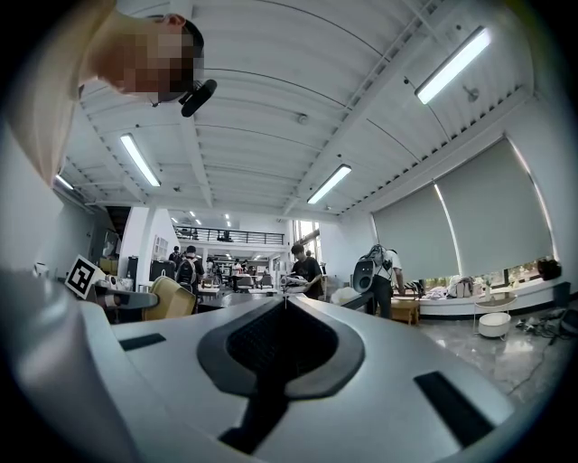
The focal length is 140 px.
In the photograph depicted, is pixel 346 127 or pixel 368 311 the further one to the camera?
pixel 346 127

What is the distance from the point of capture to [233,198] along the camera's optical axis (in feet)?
10.541

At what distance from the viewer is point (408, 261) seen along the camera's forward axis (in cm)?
241.1

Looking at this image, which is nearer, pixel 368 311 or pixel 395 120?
pixel 368 311

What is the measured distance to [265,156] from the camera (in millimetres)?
2053

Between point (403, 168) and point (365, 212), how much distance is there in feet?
4.945

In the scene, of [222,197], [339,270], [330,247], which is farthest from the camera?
[330,247]

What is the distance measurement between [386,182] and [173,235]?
23.631 feet

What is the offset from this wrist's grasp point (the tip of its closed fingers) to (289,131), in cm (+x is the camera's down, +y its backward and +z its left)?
(-137.5, -152.3, -2.9)

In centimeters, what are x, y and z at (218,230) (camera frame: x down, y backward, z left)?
(4.6, -419.4, 228.7)

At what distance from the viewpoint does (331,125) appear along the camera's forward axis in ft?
4.979

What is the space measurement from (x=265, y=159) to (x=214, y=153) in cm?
84.9

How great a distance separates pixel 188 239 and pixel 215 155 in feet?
12.132

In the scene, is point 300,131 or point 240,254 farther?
point 240,254

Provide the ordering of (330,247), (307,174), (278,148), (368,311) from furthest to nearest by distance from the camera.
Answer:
1. (330,247)
2. (307,174)
3. (278,148)
4. (368,311)

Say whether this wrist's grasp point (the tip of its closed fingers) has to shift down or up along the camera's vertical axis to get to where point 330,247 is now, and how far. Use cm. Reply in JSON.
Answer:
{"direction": "down", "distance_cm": 59.6}

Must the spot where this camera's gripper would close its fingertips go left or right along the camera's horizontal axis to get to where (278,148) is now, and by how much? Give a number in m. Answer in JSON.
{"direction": "left", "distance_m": 0.134}

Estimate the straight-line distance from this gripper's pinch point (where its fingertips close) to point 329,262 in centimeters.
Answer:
479.6

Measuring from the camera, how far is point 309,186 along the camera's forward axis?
272.7 centimetres

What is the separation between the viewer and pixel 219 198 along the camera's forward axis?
3.146m

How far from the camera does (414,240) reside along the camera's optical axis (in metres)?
2.324

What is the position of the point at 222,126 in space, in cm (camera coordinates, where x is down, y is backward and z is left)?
(-136.0, -145.7, 86.4)

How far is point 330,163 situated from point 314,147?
45.9 centimetres

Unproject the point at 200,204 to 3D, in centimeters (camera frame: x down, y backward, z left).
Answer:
(-60.1, -305.8, 220.2)

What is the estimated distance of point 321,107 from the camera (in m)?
1.285

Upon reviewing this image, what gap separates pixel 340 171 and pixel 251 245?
354.8cm

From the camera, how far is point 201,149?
69.38 inches
